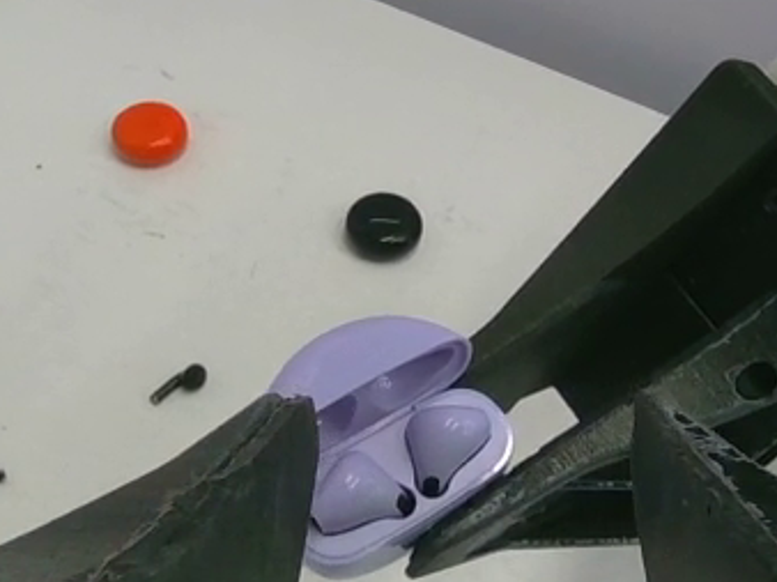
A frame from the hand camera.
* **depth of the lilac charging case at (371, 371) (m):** 0.170
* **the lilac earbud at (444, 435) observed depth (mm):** 177
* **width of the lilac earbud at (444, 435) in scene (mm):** 16
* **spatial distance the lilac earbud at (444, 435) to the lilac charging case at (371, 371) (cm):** 2.0
